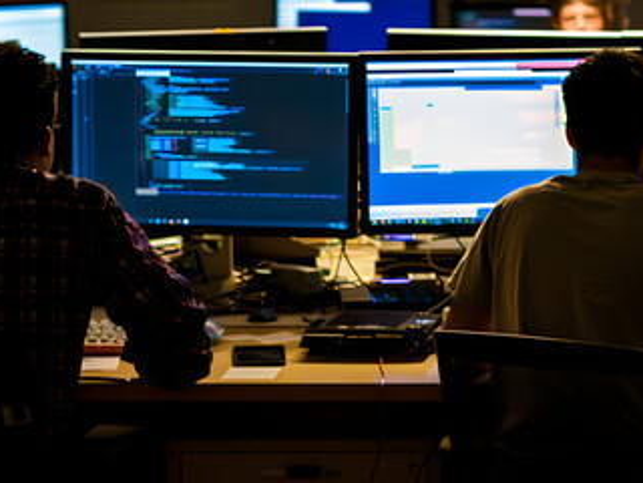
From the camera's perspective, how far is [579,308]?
1.85 m

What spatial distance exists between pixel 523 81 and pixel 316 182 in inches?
17.9

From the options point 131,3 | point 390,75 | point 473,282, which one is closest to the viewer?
point 473,282

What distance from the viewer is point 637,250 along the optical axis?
183 centimetres

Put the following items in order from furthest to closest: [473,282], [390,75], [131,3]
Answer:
[131,3]
[390,75]
[473,282]

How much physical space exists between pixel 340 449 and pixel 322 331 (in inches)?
8.1

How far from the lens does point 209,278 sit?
9.36 ft

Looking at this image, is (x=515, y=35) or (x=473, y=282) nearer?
(x=473, y=282)

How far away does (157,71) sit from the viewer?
2674 millimetres

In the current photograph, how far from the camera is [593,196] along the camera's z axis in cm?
187

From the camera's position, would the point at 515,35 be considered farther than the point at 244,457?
Yes

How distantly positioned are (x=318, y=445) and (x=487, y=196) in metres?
0.67

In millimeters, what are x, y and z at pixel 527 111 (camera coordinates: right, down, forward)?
(408, -257, 2671)

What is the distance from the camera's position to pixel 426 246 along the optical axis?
3.12 meters

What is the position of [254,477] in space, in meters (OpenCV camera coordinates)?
(-0.12, 0.41, 2.35)

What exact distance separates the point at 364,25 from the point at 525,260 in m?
3.91

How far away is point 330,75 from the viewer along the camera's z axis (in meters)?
2.65

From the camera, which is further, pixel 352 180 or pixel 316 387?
pixel 352 180

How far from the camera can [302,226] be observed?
270 cm

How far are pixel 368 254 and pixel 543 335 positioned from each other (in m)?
1.51

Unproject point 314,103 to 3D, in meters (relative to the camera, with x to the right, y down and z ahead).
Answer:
(-0.01, -0.27, 2.66)

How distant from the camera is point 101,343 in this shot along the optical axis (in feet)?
7.87

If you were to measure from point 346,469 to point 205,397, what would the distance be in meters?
0.32
